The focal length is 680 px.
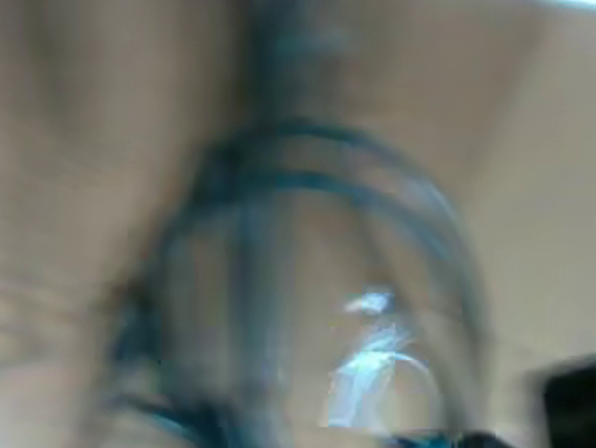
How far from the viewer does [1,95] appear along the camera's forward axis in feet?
0.77

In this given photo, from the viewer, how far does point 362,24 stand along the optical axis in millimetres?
483

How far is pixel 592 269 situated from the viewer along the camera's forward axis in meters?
0.81

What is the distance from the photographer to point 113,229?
0.32m

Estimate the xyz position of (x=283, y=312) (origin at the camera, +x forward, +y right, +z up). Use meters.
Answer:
(0.541, -0.013, -0.070)

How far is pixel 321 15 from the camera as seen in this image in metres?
0.43

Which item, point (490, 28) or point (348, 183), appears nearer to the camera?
point (348, 183)

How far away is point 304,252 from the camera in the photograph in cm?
53.3

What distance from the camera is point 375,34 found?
507 millimetres

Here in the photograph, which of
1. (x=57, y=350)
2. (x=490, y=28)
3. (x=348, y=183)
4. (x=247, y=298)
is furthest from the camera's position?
(x=490, y=28)

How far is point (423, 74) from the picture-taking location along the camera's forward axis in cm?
63.0

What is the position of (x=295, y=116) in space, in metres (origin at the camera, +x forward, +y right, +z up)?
(0.444, -0.003, 0.069)

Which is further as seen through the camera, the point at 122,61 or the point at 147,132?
the point at 147,132

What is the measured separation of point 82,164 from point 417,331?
24.99 inches

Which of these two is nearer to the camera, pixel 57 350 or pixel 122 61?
pixel 122 61

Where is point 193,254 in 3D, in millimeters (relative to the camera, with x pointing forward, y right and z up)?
(392, -62, -18)

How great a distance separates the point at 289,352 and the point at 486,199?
39.3 cm

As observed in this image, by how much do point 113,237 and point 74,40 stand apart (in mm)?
102

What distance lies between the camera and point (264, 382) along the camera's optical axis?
55.5 centimetres

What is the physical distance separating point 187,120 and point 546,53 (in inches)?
26.44

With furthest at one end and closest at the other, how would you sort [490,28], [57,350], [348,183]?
[490,28]
[348,183]
[57,350]

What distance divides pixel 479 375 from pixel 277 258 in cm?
42.7

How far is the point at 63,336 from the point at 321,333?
355 millimetres
